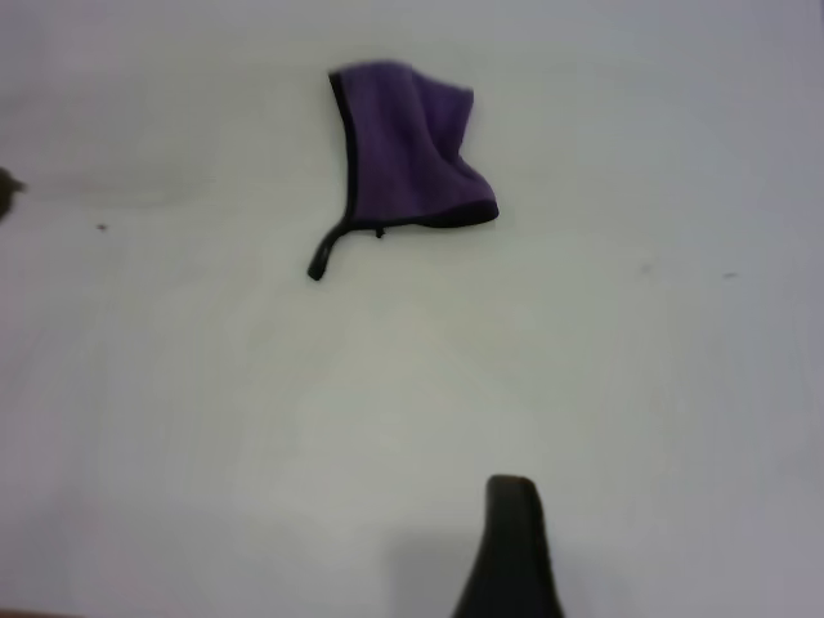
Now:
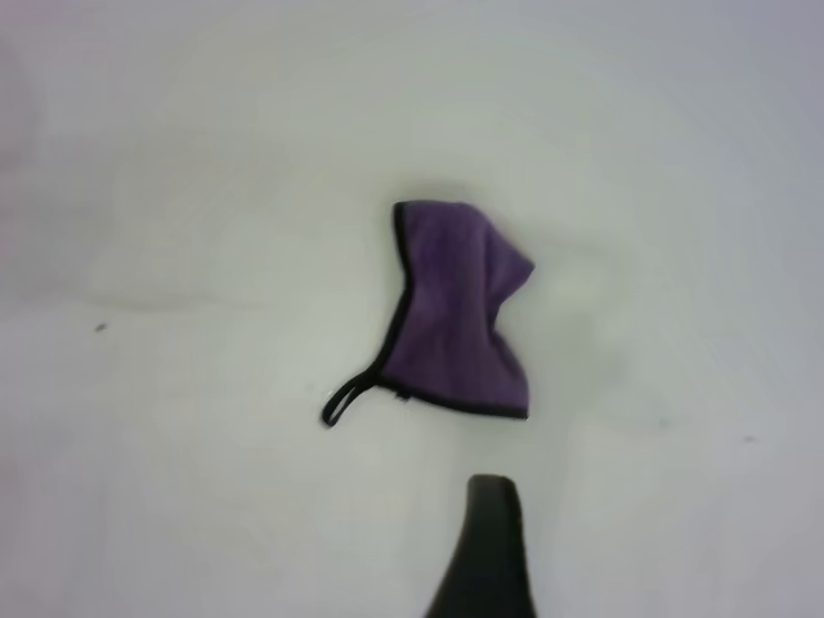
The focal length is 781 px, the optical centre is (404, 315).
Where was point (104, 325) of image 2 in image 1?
[104, 225]
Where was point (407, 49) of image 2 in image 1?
out of view
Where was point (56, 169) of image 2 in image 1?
[60, 95]
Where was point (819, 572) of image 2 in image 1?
out of view
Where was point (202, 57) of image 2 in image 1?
out of view
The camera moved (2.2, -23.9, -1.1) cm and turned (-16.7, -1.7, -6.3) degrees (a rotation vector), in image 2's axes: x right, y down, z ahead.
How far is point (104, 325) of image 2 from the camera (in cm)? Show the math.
Same point in image 1: (104, 225)
Lens distortion: small
Corrected for the turn = (104, 225) rotated by (16.7, 1.7, 6.3) degrees = (131, -53)
Shift in y = -53 - 325 = -378 px
Pixels from centre = -53 - 315 = -368 px
Depth = (focal length * move down - pixels from centre * move ahead) / shift = (781 * (-23.9) - (-368) * (-1.1)) / (-378) = (-18665.9 - 404.8) / (-378) = -19070.7 / (-378) = 50.5 cm
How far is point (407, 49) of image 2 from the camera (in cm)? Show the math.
Same point in image 1: out of view, so can't triangulate
Estimated depth ~ 50.5 cm
